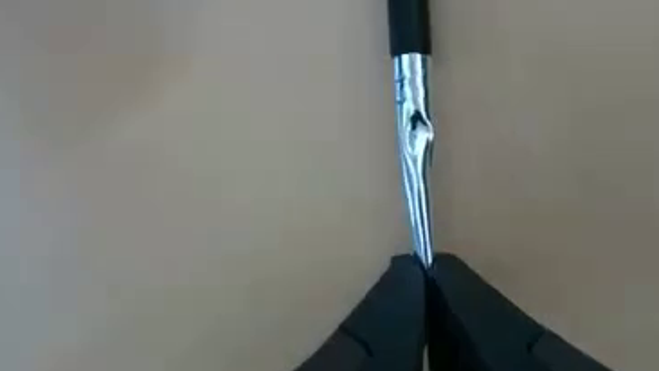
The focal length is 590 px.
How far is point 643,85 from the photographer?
0.10m

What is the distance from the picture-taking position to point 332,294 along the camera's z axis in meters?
0.12

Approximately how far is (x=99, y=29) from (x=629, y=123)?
0.11m

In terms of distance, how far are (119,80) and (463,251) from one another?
81 mm

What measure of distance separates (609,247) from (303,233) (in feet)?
0.19

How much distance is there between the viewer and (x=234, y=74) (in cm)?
12.2

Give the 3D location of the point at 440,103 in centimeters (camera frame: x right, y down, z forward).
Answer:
(2.1, -1.6, 11.1)

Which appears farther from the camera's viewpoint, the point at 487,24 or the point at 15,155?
the point at 15,155

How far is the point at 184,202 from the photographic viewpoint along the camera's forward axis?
0.12 m

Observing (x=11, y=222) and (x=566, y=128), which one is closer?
(x=566, y=128)

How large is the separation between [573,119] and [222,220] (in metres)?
0.07

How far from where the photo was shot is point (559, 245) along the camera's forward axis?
4.14 inches

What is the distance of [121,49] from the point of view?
0.423ft

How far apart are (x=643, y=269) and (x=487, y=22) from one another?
0.178 ft

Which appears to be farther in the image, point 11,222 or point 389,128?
point 11,222

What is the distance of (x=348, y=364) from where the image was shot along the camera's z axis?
0.213 ft

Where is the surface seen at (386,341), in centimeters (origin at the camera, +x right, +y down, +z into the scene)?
(0.7, 1.9, 7.0)

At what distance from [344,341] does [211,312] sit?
0.06 m

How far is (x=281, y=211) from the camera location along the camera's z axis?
0.12 meters

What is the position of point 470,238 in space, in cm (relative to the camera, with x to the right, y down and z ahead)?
(2.7, 1.0, 10.9)

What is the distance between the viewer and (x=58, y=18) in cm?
13.3
